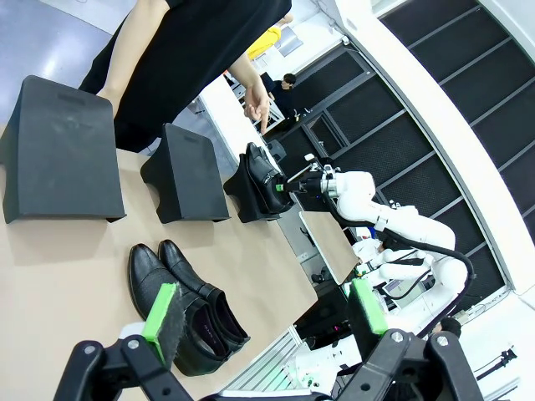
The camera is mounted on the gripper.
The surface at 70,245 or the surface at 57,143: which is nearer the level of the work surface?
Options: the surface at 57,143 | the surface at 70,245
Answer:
the surface at 70,245
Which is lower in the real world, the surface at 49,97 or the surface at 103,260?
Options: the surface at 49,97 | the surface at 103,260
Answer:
the surface at 103,260
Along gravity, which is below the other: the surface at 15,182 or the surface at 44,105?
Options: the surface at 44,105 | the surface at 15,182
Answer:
the surface at 15,182
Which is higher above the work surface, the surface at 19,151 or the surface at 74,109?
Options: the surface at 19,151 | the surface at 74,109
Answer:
the surface at 74,109
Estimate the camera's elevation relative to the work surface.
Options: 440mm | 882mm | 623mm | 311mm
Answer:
440mm
